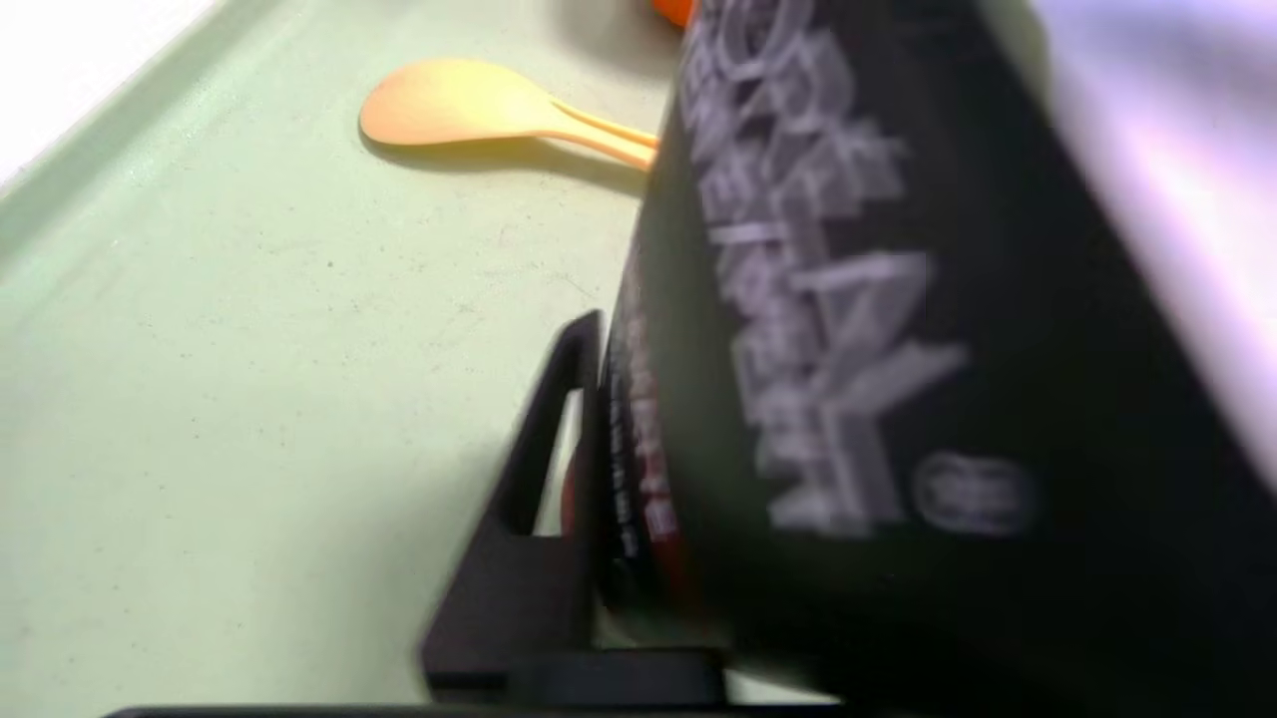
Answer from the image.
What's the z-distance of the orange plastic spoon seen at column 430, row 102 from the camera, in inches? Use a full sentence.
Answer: The distance between the lens and the orange plastic spoon seen at column 430, row 102 is 7.5 inches.
